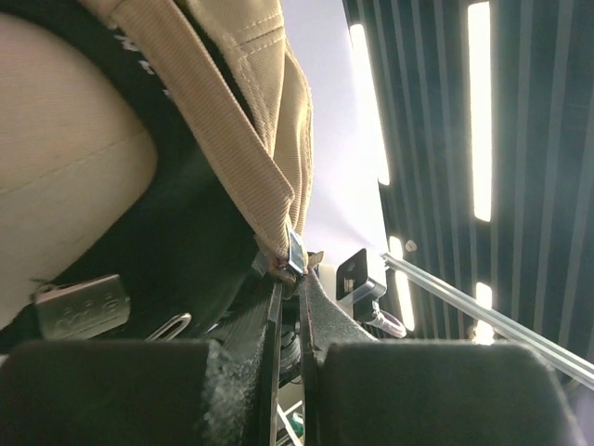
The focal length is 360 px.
How far into the scene is point (208, 137), counting from the camera (inches)?
Answer: approximately 4.3 in
Guess how far point (49, 48) is from the lens. Give it in inches.
Answer: approximately 3.7 in
How far away does point (342, 324) sit from the point where this was shot (inches)?
Answer: approximately 3.4 in
Of the two, point (424, 177) and point (359, 217), which is closest to the camera?
Answer: point (359, 217)
Estimate the distance from the camera to point (475, 102). Give it in inches.
Answer: approximately 75.9 in
Calculate the distance from point (208, 137) to point (343, 299). Give it in inches.
Answer: approximately 9.2 in
Find the depth of point (343, 299). Give it in inches.
Answer: approximately 12.4 in
